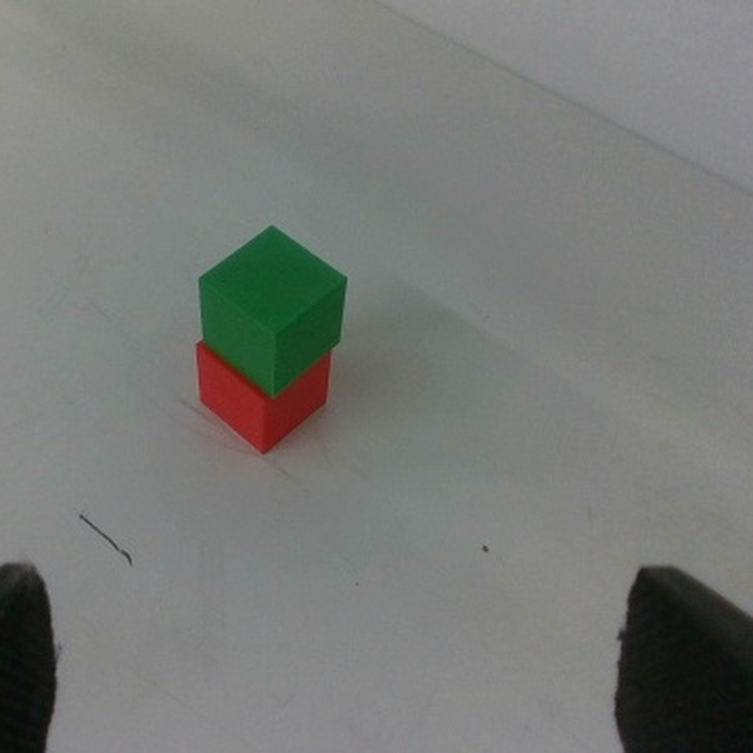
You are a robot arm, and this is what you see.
**Question:** Is the width of the green cube seen at (x=275, y=293) above 0.2m? (Y/N)
**Answer:** N

**Question:** Tell me how far into the scene the green cube seen at (x=275, y=293) sits, measured from the camera. Report lengths in meters.
**Answer:** 0.434m

